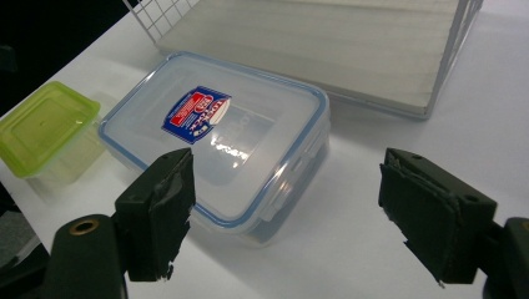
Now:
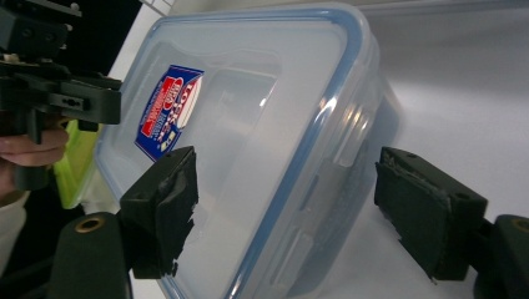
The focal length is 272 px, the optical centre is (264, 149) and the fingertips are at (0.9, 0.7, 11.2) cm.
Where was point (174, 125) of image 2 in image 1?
[206, 122]
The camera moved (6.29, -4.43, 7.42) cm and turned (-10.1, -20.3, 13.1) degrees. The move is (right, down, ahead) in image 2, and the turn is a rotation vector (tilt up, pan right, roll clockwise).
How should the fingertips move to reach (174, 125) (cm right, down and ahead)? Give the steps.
In image 1: (206, 122)
Lens distortion: small
Without the rotation = (206, 122) rotated by (10.1, 20.3, -13.1) degrees = (292, 76)
Parallax in x = 292 - 174 = 118 px
Pixels from centre = 292 - 264 = 28 px
Depth = (focal length · move right - pixels from centre · move ahead) / parallax = (272 · 6.29 - 28 · 7.42) / 118 = (1710.88 - 207.76) / 118 = 1503.12 / 118 = 12.7 cm
Right of the camera = (x - centre x) · depth / focal length = (174 - 264) · 12.7 / 272 = -4.2 cm
Down from the camera = (y - centre y) · depth / focal length = (125 - 149) · 12.7 / 272 = -1.1 cm
Offset = (right, down, depth) - fingertips = (-4.2, -1.1, 12.7) - (0.9, 0.7, 11.2) = (-5.1, -1.8, 1.5) cm
Would closing now pinch that exact spot? no
